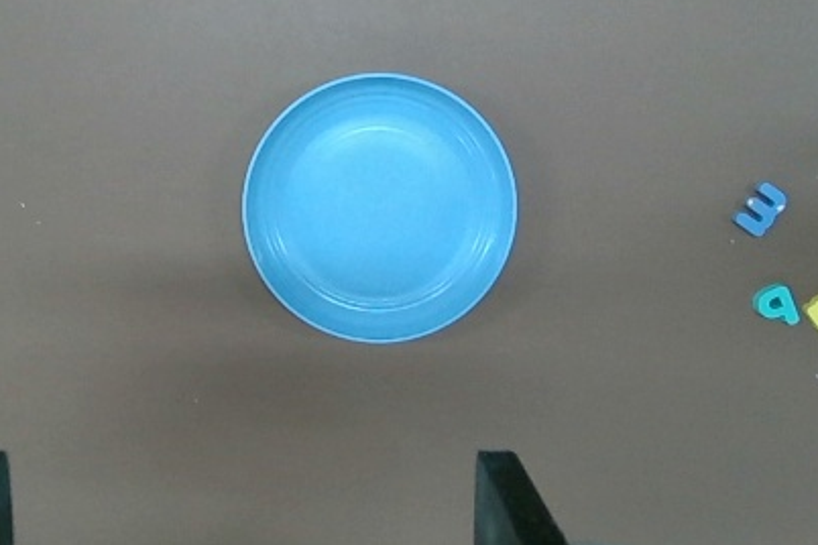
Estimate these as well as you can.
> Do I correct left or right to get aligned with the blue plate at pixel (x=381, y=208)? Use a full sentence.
Relative to my fingers, the blue plate at pixel (x=381, y=208) is on my right.
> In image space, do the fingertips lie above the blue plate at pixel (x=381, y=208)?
No.
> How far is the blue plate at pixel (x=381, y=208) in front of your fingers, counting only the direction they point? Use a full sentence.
Depth-wise, along the approach, the blue plate at pixel (x=381, y=208) lies in front of the fingers by 424 mm.
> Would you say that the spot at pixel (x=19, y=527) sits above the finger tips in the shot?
No.
